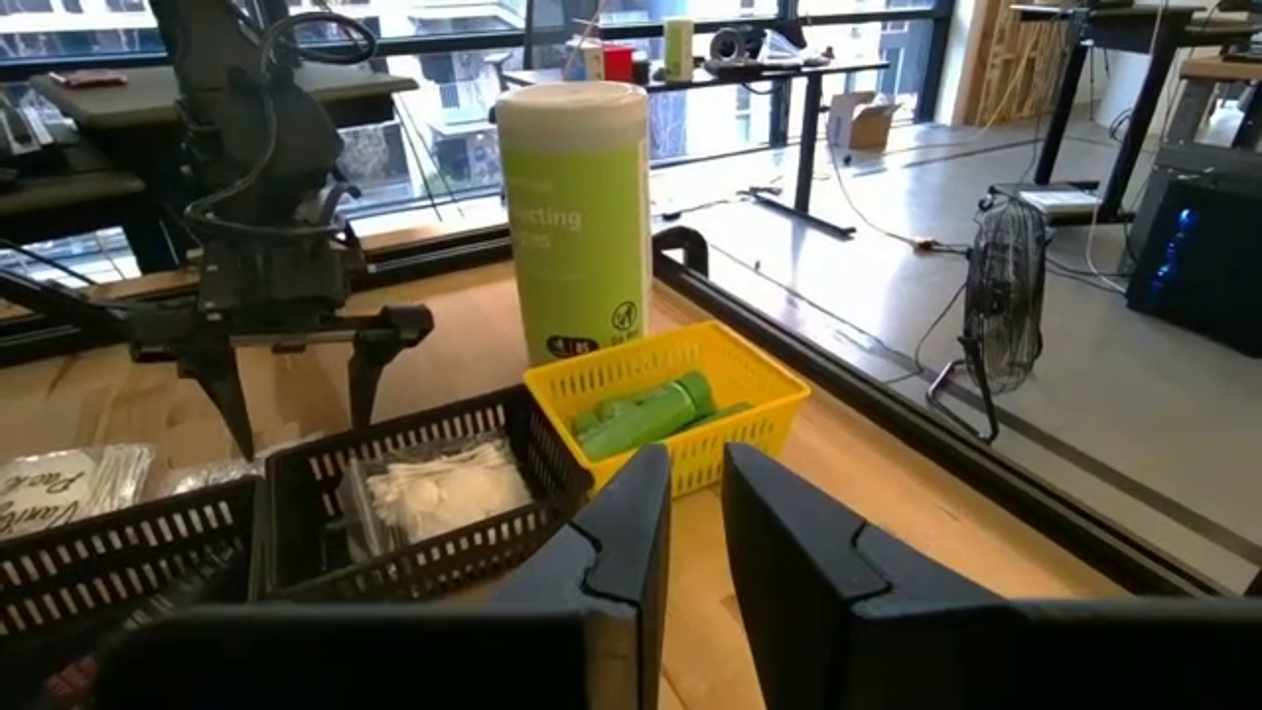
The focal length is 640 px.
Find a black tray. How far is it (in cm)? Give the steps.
Location: (480, 551)
Opposite edges: (265, 549), (578, 463)
Size in the image = √((578 − 265)² + (549 − 463)²) = 325 px
Physical size ≈ 15.5 cm
Distance from the camera = focal length × physical size / size in the image = 640 × 15.5 / 325 = 30.5 cm
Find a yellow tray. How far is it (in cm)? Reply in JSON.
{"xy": [602, 375], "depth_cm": 44.6}
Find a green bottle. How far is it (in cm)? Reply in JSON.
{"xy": [673, 405], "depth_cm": 40.0}
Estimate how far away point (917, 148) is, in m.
4.760
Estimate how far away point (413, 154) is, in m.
3.286
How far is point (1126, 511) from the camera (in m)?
1.600
